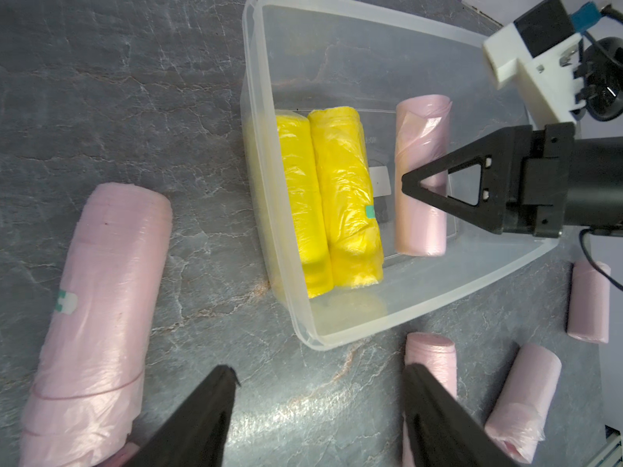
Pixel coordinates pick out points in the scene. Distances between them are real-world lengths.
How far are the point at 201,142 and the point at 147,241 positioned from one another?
9.2 cm

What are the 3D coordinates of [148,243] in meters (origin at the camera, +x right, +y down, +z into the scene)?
(-0.096, 0.006, 0.156)

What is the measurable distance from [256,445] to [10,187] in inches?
9.54

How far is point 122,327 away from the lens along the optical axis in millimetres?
145

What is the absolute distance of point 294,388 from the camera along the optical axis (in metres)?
0.235

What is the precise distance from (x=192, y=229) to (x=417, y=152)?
0.607 ft

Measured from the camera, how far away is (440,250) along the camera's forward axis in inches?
8.36

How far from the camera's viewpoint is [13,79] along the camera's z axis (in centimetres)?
16.4

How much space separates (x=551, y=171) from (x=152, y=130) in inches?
10.37

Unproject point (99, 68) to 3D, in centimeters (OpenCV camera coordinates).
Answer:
(-14.9, -10.8, 18.3)

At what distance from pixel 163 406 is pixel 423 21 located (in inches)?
12.99

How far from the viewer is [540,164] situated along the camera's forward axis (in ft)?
0.494

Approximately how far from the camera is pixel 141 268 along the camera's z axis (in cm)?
15.3

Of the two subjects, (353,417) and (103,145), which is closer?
(103,145)

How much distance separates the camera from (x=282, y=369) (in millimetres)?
231

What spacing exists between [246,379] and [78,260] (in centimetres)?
14.4

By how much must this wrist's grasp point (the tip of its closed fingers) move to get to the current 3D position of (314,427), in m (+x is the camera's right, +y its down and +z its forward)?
(0.002, 0.117, 0.146)

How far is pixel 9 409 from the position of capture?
15.7cm

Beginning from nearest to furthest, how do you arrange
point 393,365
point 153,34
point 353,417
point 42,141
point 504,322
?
1. point 42,141
2. point 153,34
3. point 353,417
4. point 393,365
5. point 504,322

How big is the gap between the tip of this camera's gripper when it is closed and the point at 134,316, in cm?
11.5

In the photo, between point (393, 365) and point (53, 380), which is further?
point (393, 365)

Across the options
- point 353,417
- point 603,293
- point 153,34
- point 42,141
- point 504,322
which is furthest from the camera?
point 603,293

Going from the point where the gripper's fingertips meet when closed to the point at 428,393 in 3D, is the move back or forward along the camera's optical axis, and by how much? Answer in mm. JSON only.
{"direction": "back", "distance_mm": 18}

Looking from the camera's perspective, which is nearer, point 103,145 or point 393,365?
point 103,145

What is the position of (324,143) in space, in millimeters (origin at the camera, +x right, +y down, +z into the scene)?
(11, -67, 205)

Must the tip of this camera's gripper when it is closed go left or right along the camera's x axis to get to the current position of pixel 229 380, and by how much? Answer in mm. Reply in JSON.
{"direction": "left", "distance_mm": 29}

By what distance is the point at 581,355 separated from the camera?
48.3 cm
